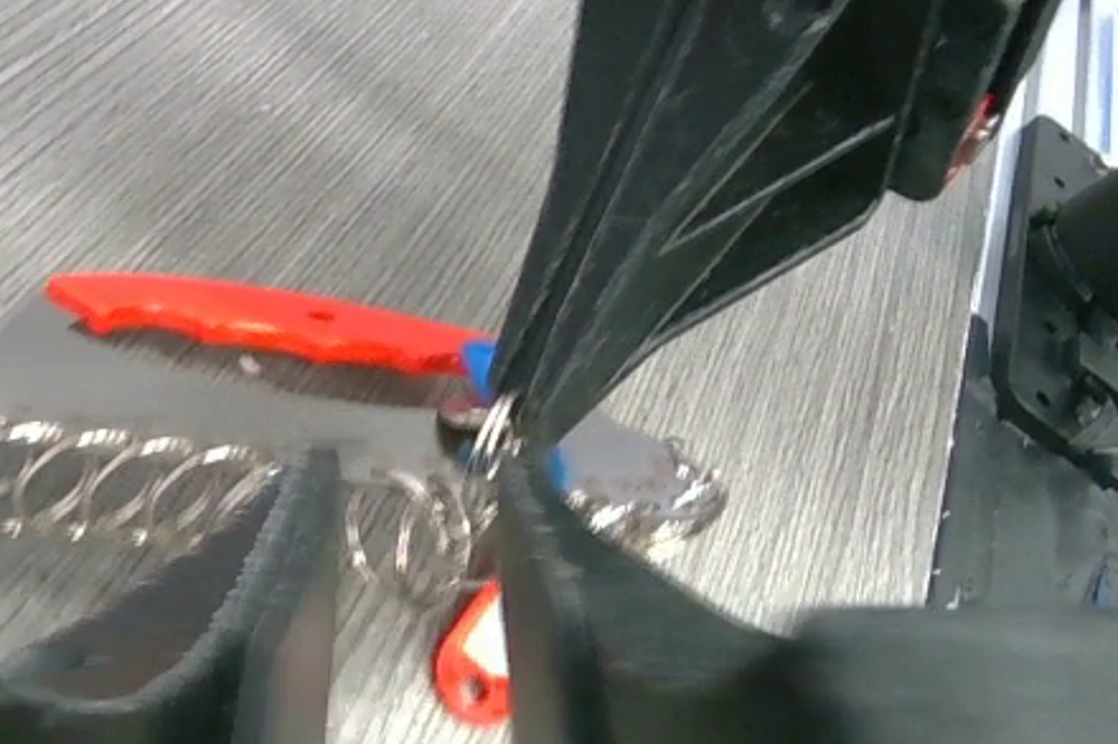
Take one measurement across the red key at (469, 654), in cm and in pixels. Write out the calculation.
Physical span ≈ 2.4 cm
Opposite edges: (467, 606), (472, 725)
Span in the image = √((472 − 467)² + (725 − 606)²) = 119 px
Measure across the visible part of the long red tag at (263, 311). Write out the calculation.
Physical span ≈ 1.4 cm
Opposite edges: (258, 351), (267, 289)
Span in the image = √((267 − 258)² + (351 − 289)²) = 63 px
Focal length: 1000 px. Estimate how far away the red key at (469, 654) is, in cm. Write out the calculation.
Distance from the camera = focal length × physical span / span in the image = 1000 × 2.4 / 119 = 20.2 cm
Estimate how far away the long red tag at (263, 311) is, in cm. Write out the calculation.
Distance from the camera = focal length × physical span / span in the image = 1000 × 1.4 / 63 = 22.2 cm
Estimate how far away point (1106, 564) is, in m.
0.32
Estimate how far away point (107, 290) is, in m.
0.21
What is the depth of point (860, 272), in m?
0.35
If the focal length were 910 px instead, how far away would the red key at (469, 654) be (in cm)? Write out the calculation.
Distance from the camera = focal length × physical span / span in the image = 910 × 2.4 / 119 = 18.4 cm
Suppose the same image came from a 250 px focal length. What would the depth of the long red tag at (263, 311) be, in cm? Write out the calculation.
Distance from the camera = focal length × physical span / span in the image = 250 × 1.4 / 63 = 5.6 cm
